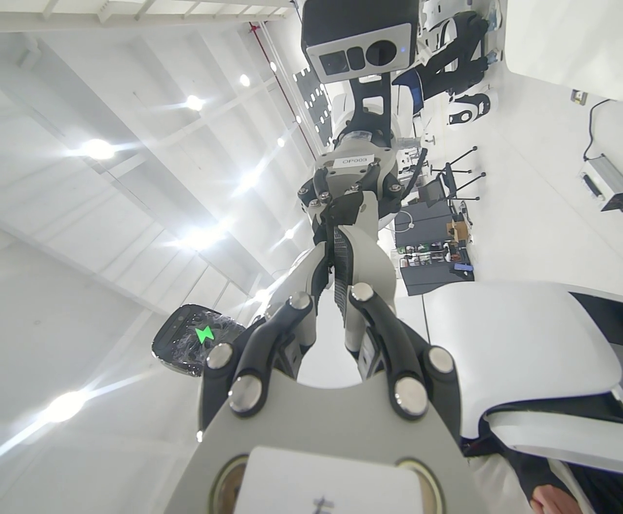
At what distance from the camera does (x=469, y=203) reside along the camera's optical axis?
386.3 centimetres

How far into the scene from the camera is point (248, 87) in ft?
19.064

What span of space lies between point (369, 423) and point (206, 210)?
5.680m

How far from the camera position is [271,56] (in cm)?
645.3

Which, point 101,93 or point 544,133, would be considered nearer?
point 544,133

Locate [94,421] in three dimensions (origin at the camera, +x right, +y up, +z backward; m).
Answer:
(-3.845, -2.948, -3.510)

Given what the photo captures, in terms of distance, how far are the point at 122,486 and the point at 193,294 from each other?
3156 mm

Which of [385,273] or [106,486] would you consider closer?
[385,273]

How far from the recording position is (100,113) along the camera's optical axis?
3851 millimetres

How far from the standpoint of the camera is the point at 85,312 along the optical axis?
145.27 inches

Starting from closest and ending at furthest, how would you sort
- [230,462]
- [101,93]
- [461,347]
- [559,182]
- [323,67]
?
[230,462] → [323,67] → [461,347] → [559,182] → [101,93]

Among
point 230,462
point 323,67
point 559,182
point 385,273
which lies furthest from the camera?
point 559,182

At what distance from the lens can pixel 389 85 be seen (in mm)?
182

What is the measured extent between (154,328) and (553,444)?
5678 millimetres

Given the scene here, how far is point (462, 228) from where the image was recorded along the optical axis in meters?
4.558

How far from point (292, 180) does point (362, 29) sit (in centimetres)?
697.5

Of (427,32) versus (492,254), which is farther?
(492,254)

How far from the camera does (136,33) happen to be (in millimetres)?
4172

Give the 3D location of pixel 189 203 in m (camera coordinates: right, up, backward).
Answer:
(-3.098, 0.824, -4.761)

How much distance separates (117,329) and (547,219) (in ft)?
20.638

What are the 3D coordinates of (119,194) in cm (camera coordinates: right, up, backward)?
(-392.2, 85.0, -404.2)

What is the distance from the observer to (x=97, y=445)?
3382mm

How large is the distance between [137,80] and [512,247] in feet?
22.340
